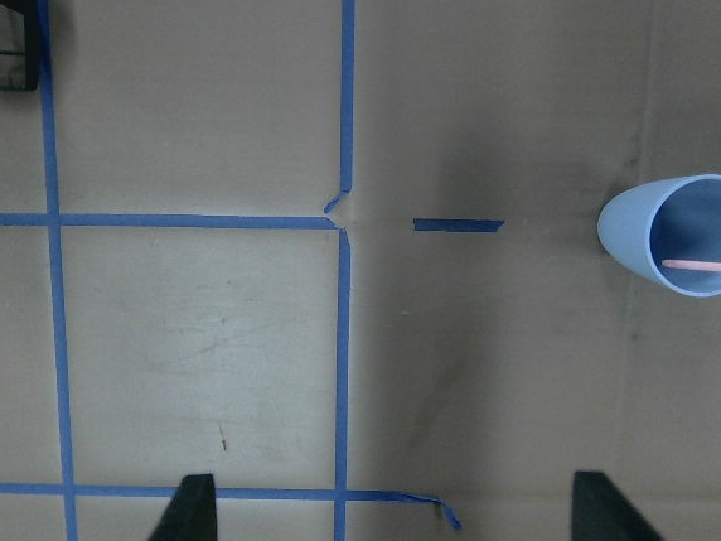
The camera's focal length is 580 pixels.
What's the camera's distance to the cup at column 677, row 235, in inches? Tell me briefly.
Looks like 18.2 inches.
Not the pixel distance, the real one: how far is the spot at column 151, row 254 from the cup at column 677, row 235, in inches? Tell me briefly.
16.7 inches or so.
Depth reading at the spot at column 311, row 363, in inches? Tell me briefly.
About 19.5 inches.
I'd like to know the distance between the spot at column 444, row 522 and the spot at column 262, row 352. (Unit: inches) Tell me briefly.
Roughly 8.7 inches in a straight line.
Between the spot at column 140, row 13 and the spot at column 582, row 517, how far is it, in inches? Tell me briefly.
About 18.1 inches, straight-line.
